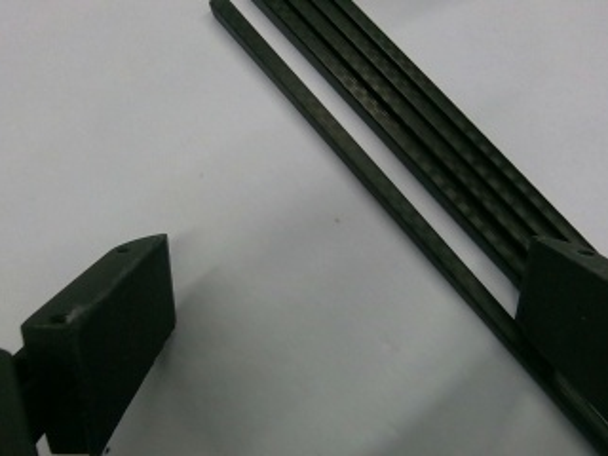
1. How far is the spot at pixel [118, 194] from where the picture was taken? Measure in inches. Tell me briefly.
About 4.5 inches from the camera.
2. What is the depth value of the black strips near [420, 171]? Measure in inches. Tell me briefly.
Somewhere near 4.4 inches.
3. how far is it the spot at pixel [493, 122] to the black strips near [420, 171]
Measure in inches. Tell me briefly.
About 1.2 inches, straight-line.
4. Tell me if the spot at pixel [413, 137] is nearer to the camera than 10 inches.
yep
